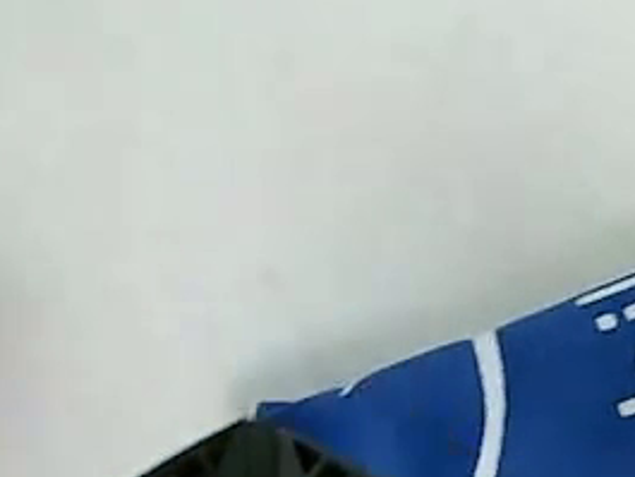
The estimated depth of the spot at (x=252, y=466) from the camera is 0.12 m.
The depth of the spot at (x=295, y=264) is 0.19 m.
The scene depth at the spot at (x=329, y=341) is 0.19 m.
